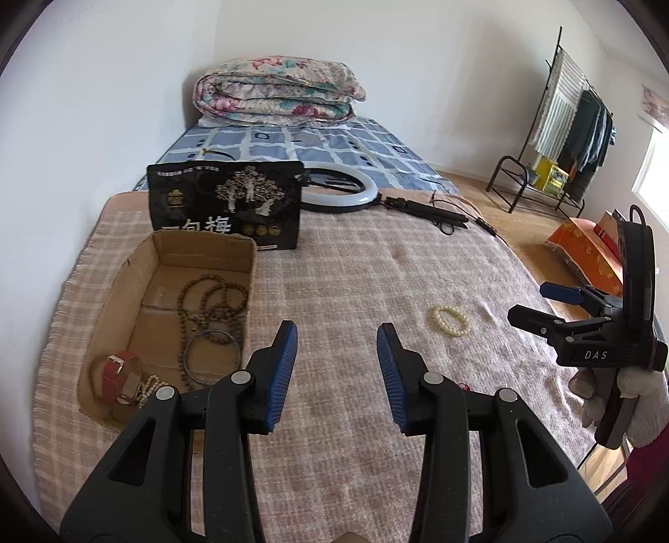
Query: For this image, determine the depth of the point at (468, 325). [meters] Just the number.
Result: 0.356
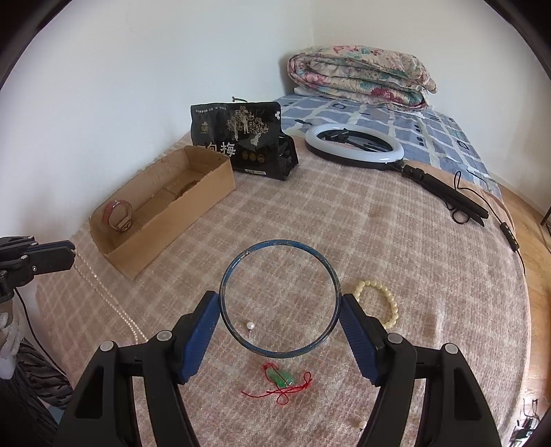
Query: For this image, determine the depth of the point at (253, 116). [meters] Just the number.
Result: 0.323
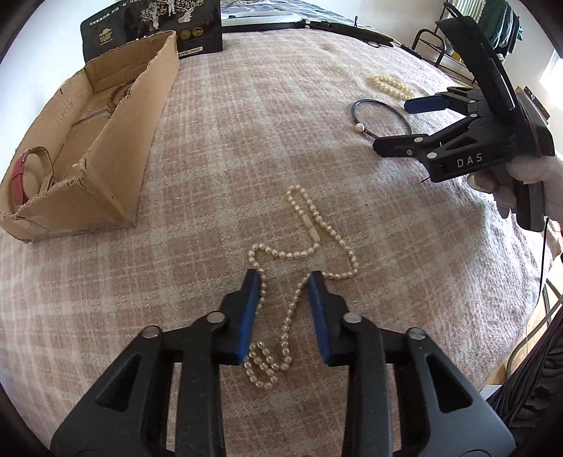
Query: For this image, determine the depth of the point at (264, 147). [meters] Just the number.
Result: 0.159
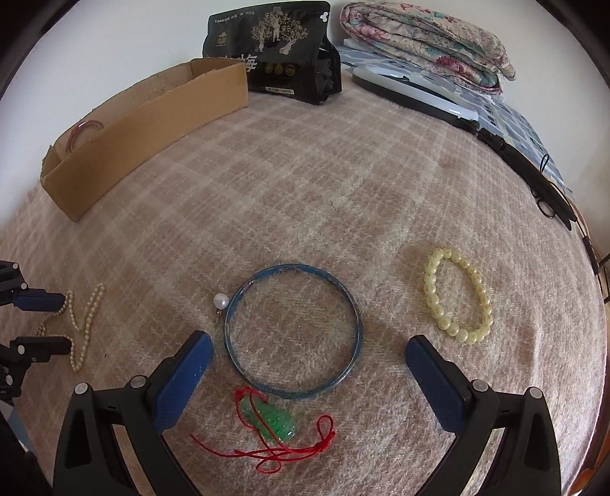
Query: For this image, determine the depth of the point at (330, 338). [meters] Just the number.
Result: 0.113
